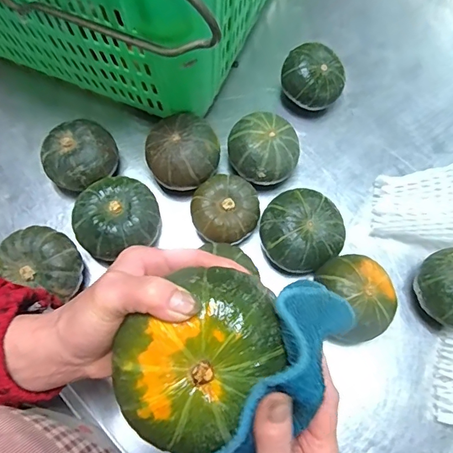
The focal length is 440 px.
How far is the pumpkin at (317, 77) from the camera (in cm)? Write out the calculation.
Endpoints: (313, 42), (313, 111)
Real size ≈ 9.9 cm
Size in the image = 111 − 42 = 69 px
Depth = focal length × real size / size in the image = 440 × 9.9 / 69 = 63.1 cm
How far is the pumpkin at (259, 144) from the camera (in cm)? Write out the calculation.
Endpoints: (263, 111), (263, 186)
Real size ≈ 9.8 cm
Size in the image = 186 − 111 = 75 px
Depth = focal length × real size / size in the image = 440 × 9.8 / 75 = 57.5 cm
